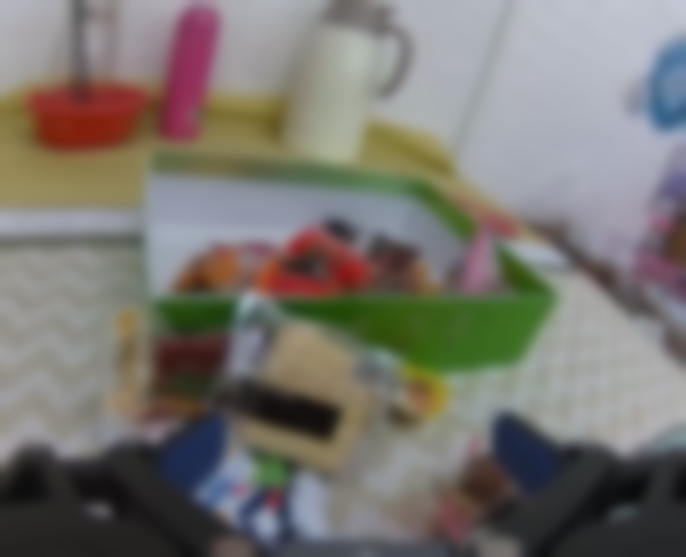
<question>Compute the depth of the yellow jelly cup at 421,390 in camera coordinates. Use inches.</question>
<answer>10.3 inches.</answer>
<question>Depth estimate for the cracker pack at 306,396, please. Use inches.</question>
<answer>7.6 inches.</answer>
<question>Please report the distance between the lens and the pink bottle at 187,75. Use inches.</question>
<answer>22.0 inches.</answer>
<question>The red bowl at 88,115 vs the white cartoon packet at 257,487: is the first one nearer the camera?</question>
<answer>No.</answer>
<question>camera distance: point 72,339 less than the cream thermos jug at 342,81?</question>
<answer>Yes.</answer>
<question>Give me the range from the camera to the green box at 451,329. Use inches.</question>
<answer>10.8 inches.</answer>
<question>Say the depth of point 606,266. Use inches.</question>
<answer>35.2 inches.</answer>
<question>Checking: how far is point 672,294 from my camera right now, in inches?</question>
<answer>35.6 inches.</answer>
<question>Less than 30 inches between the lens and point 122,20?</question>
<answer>Yes.</answer>
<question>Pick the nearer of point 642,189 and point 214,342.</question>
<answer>Point 214,342.</answer>
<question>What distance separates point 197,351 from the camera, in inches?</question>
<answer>7.5 inches.</answer>
